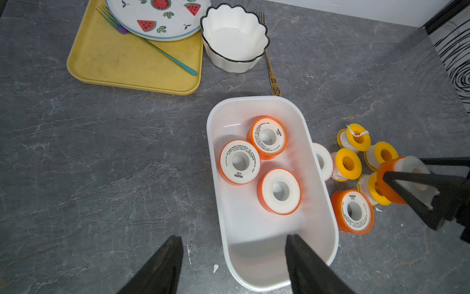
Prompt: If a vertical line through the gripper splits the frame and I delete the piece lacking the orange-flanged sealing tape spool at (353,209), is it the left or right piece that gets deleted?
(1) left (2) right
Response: 1

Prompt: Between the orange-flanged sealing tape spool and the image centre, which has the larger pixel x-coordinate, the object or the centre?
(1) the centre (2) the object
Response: 2

